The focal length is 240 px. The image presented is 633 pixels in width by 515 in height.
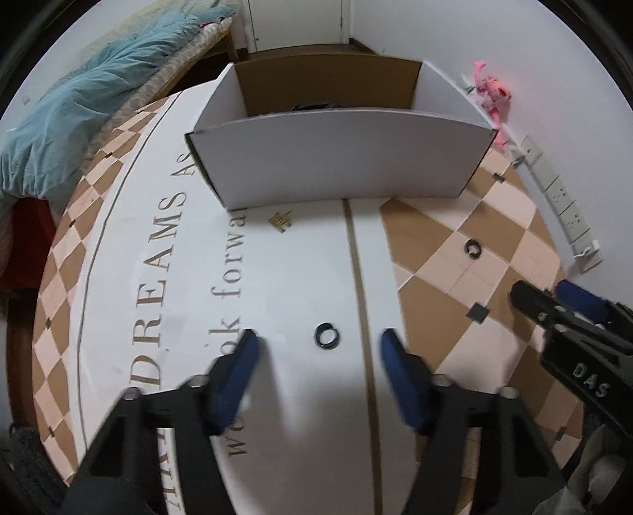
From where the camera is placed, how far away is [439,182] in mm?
148

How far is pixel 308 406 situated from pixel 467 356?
0.095m

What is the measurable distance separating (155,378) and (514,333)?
0.234 m

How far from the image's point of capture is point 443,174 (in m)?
0.140

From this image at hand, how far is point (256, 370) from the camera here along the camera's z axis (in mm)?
119

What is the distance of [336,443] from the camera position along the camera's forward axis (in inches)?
4.03

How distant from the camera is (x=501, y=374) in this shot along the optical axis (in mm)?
110

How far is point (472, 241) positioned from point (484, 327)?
6.2cm

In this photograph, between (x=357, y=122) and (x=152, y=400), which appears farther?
(x=357, y=122)

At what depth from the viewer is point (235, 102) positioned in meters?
0.160

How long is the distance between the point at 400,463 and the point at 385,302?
0.095 meters

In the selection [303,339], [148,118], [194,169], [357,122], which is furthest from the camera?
[148,118]

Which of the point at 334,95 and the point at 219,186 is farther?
the point at 334,95

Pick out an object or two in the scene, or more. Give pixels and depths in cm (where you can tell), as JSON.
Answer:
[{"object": "open white cardboard box", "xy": [340, 155], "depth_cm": 12.6}, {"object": "gold earring", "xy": [281, 221], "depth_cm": 15.7}, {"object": "dark ring", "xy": [327, 336]}]

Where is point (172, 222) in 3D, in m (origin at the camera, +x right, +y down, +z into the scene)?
(-0.112, -0.035, 0.161)

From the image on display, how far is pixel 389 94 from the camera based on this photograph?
185mm

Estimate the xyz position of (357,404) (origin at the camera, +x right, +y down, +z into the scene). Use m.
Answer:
(0.020, 0.070, 0.111)

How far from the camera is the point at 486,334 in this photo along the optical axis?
121 millimetres
